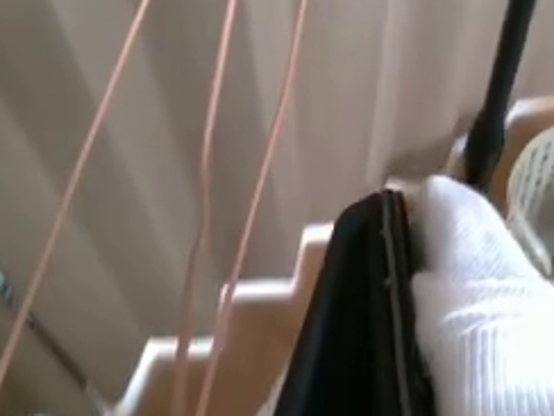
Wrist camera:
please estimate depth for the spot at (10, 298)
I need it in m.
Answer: 0.98
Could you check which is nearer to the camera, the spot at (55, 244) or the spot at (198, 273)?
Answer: spot at (55, 244)
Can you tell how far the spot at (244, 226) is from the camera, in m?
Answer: 1.27
